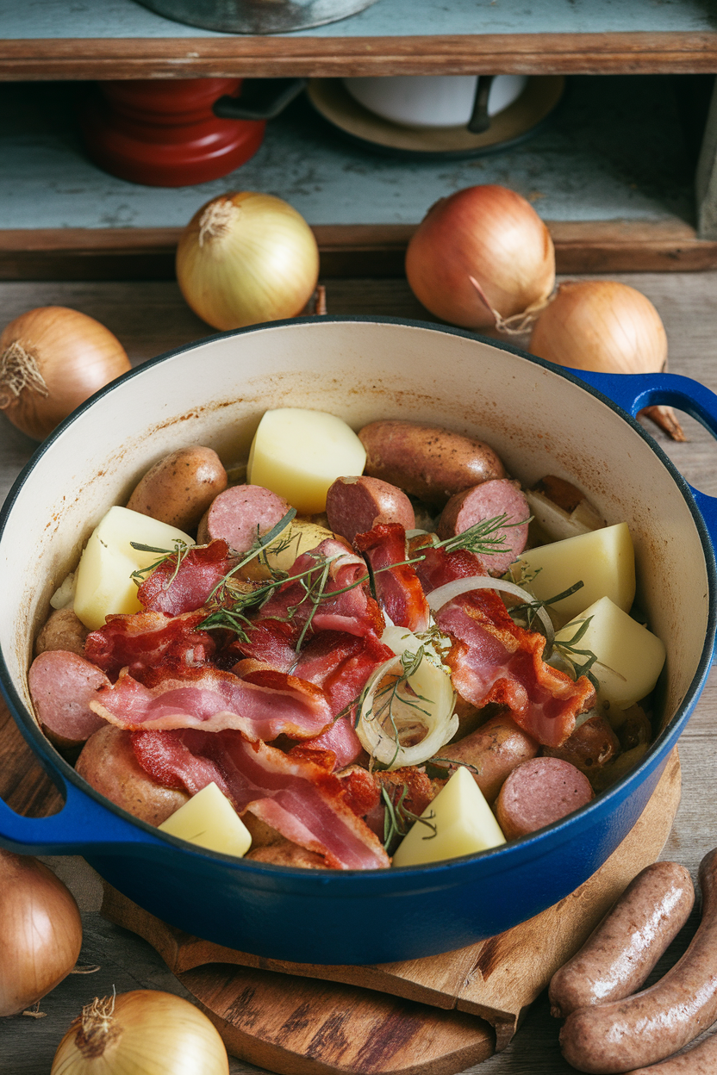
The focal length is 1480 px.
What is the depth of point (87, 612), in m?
0.648
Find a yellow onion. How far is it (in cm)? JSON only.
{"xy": [607, 336], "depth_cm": 77.0}
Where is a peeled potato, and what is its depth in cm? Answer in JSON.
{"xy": [582, 566], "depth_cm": 65.9}
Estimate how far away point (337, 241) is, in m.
0.872
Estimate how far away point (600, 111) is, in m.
0.952
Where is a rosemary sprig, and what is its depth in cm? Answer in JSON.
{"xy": [252, 555], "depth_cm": 64.8}
